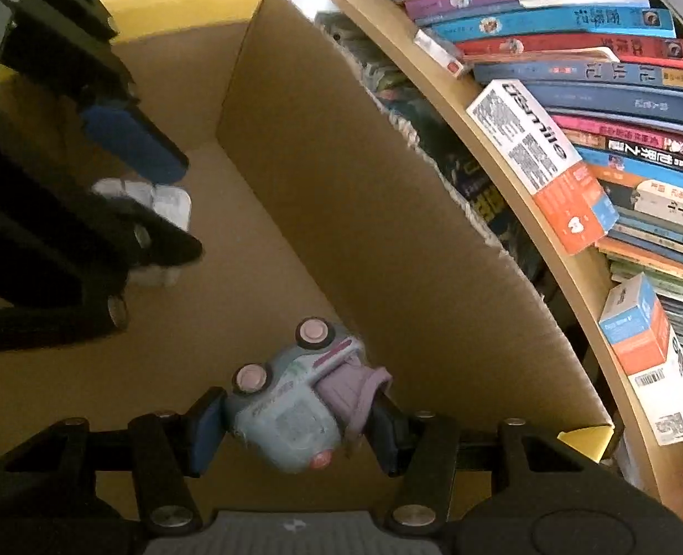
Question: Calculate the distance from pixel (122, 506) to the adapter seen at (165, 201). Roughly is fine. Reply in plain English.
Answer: Pixel (122, 506) and the adapter seen at (165, 201) are 14 cm apart.

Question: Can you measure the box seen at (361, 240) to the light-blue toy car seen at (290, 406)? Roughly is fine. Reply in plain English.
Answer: The actual distance between the box seen at (361, 240) and the light-blue toy car seen at (290, 406) is close to 8 cm.

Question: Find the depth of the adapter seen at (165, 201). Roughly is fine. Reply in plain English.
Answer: The distance from the camera to the adapter seen at (165, 201) is 15 cm.

